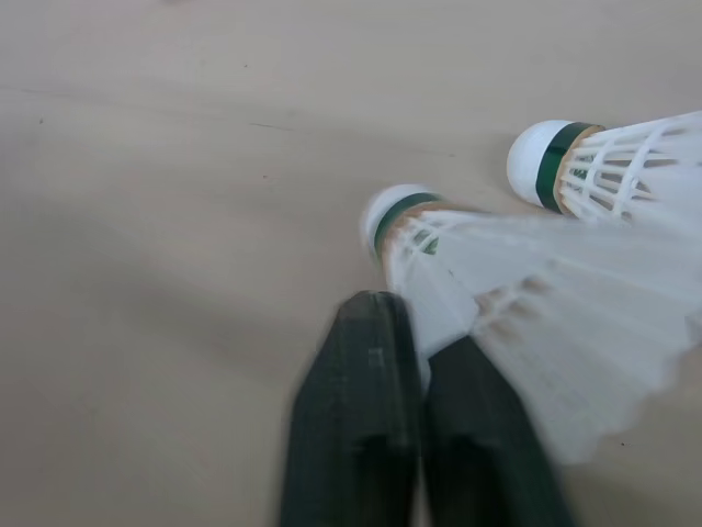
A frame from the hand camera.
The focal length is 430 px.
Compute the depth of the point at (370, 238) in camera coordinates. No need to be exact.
13 cm
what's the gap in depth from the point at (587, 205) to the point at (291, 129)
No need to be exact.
8 cm
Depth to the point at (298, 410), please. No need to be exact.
6 cm
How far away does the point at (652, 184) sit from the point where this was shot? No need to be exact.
12 cm
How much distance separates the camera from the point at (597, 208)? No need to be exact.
12 cm
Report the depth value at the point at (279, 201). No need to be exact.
17 cm
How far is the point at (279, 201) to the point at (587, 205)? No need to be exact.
11 cm
